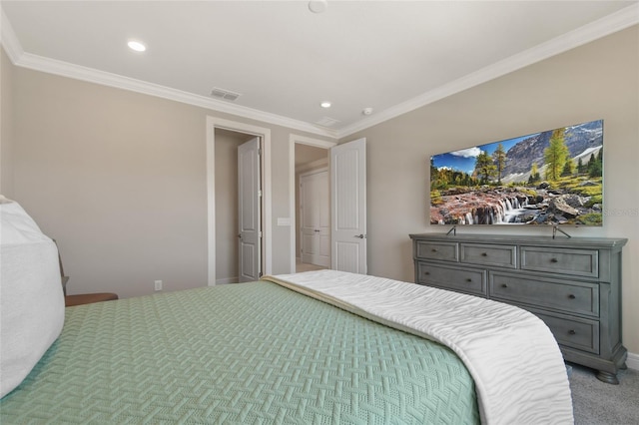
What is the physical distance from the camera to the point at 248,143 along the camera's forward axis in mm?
4410

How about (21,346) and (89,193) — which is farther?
(89,193)

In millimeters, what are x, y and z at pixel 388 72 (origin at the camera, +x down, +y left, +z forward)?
(-1428, -706, 2891)

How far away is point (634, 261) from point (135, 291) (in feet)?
14.4

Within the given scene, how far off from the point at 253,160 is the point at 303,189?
3.13 meters

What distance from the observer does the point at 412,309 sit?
3.95 ft

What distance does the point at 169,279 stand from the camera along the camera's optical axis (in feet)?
10.5

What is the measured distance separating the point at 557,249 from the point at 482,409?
183 centimetres

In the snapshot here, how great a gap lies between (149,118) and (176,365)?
314cm

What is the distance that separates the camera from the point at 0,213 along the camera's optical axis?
76cm

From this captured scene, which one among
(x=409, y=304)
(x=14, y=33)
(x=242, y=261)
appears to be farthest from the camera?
(x=242, y=261)

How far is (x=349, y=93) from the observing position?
3354 mm

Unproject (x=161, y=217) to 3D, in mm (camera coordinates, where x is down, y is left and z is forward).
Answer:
(62, 1774, 3184)

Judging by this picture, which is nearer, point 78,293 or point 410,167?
point 78,293

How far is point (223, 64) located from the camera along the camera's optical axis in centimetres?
274

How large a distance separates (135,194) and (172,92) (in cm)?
123

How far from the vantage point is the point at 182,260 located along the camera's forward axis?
3.29m

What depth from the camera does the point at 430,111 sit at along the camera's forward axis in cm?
340

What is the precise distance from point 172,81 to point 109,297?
223 cm

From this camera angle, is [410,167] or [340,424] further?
[410,167]

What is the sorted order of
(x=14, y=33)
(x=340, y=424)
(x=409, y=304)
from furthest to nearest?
(x=14, y=33) → (x=409, y=304) → (x=340, y=424)

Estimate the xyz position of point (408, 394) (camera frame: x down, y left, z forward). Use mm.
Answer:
(447, -219, 697)

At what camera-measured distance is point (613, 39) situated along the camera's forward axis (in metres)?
2.16
